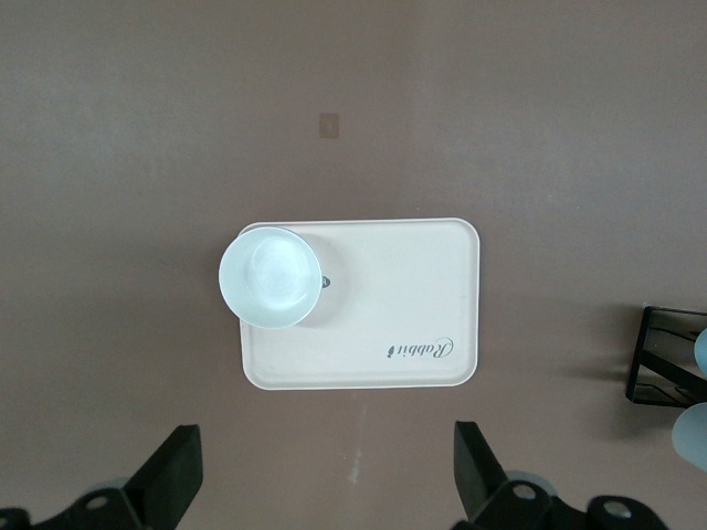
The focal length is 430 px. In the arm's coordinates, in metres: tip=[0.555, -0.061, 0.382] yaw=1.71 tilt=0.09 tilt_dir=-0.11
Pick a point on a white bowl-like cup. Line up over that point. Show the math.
White bowl-like cup: at (271, 269)
Going straight down, the gripper lands at: (355, 266)
Gap right in the image ≈ -0.104 m
Gap up in the image ≈ 0.001 m
Image right, in the arm's axes = (cos(yaw), sin(yaw)) = (cos(1.71), sin(1.71)) = (-0.139, 0.990)
Image up, in the arm's axes = (-sin(yaw), cos(yaw)) = (-0.990, -0.139)
Move = gap right * image right + gap up * image up = -0.104 * (-0.139, 0.990) + 0.001 * (-0.990, -0.139) = (0.013, -0.103) m
New position = tip + move = (0.555, -0.061) + (0.013, -0.103) = (0.568, -0.164) m
Length of the move = sqrt(0.013^2 + (-0.103)^2) = 0.104 m
Lined up before the move (within 0.02 m)? 0.104 >= 0.02, so no
